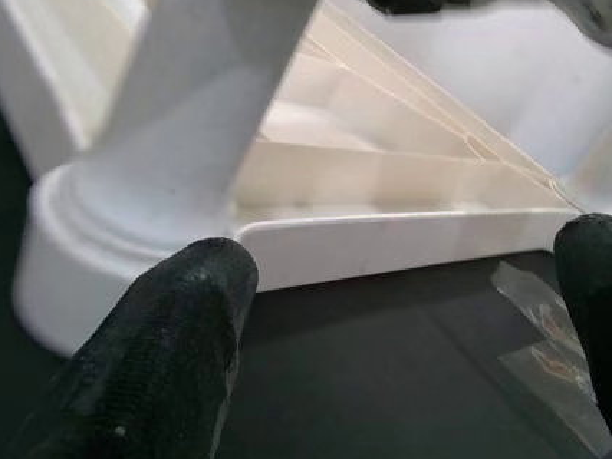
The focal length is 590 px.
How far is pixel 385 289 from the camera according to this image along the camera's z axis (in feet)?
1.082

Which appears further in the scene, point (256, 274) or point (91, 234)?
point (91, 234)

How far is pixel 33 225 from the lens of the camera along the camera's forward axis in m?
0.181

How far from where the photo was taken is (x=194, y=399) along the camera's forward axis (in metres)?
0.075

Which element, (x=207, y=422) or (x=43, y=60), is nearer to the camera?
(x=207, y=422)

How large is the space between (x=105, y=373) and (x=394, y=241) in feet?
0.797

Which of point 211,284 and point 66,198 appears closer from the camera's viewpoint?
point 211,284

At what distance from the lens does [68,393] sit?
0.215 ft

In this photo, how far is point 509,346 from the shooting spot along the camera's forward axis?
0.344 meters

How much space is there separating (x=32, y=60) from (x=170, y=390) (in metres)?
0.203

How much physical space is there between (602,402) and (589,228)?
2.6cm

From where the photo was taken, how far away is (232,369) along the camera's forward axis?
0.307 ft

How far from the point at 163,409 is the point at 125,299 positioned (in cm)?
2.0

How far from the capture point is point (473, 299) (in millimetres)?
368

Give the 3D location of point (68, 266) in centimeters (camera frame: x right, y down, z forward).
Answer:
(-6.8, 1.0, 17.7)

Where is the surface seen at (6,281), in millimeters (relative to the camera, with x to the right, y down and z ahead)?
(-98, 17, 204)

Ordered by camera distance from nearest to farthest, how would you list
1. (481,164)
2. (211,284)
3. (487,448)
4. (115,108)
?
(211,284), (115,108), (487,448), (481,164)

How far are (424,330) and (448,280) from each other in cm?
6.8

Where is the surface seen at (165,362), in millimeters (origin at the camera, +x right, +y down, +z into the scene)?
(-16, 15, 69)

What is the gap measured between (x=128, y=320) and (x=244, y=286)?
1.01 inches

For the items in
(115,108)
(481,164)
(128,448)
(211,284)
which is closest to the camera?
(128,448)

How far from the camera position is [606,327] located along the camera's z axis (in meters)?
0.078

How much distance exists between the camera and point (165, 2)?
0.155 m
